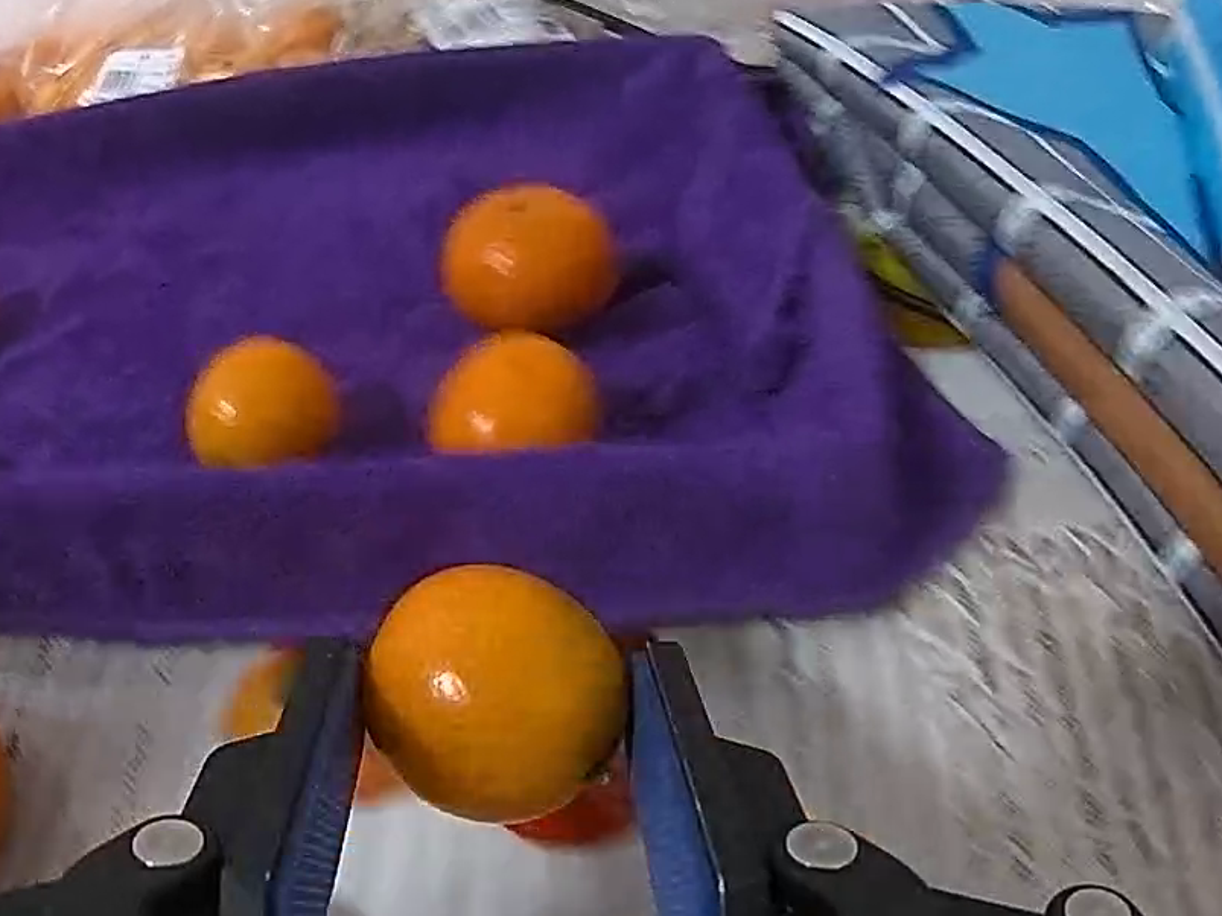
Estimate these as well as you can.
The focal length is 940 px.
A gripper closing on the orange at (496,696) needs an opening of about 1.3 inches.
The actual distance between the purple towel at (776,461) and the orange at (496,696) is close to 2.8 inches.
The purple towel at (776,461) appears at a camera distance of 6.0 inches.
